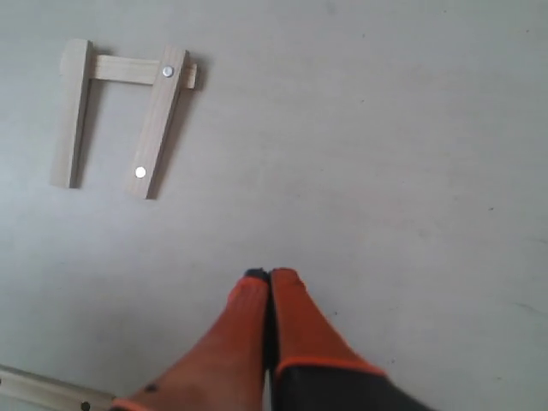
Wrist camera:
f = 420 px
camera to the surface at (216, 227) distance pls
Reply in plain English. The distance between the camera and the surface at (216, 227) comes out to 29.9 centimeters.
The surface at (216, 227) to the surface at (71, 385), how far? Reply in plain English. The estimated distance from the surface at (71, 385) to the surface at (216, 227) is 15.7 centimeters.
does the camera sit more than 20 centimeters from the surface at (426, 262)
Write 1 for yes and 0 for no. 1
From where this photo was taken, how far away is the surface at (71, 385)? Reply in plain English. The distance between the camera and the surface at (71, 385) comes out to 30.8 centimeters.
Report the point-to-point distance between the surface at (148, 201) and the surface at (503, 89). Reply in plain English. The distance separating the surface at (148, 201) and the surface at (503, 89) is roughly 25.2 centimeters.
depth of the surface at (503, 89)
Reply in plain English. From the look of it, the surface at (503, 89) is 27.1 centimeters from the camera.
the depth at the surface at (491, 154)? Reply in plain English. Relative to the camera, the surface at (491, 154) sits at a depth of 26.9 centimeters.
So how far away from us is the surface at (148, 201) in this picture? Reply in plain English. The surface at (148, 201) sits 30.9 centimeters from the camera.
